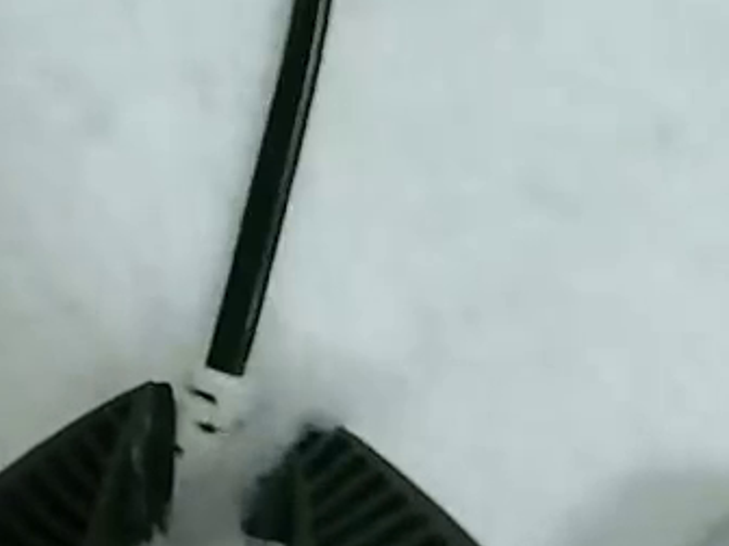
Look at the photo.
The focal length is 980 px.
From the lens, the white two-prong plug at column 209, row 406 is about 4.6 inches away.
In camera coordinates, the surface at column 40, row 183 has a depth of 4.5 inches.
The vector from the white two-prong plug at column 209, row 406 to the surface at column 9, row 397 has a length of 1.0 inches.
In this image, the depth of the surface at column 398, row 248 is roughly 4.4 inches.
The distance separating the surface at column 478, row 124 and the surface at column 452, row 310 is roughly 0.8 inches.
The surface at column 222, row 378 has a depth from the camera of 4.6 inches.
